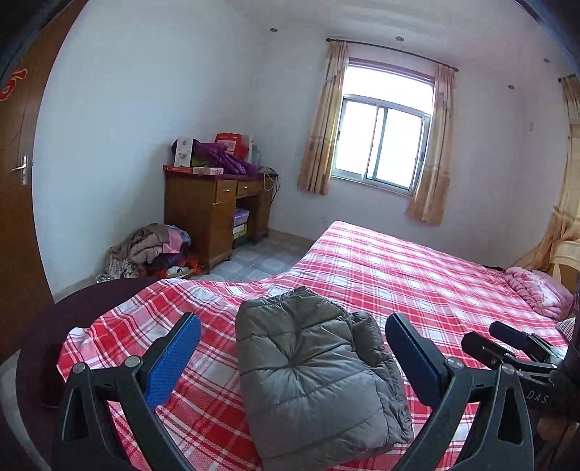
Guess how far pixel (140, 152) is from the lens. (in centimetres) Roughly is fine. Roughly 124 centimetres.
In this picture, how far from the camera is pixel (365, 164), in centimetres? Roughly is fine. It's about 217 centimetres away.
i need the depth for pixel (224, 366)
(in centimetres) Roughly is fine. Approximately 32 centimetres.
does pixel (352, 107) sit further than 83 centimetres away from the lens yes
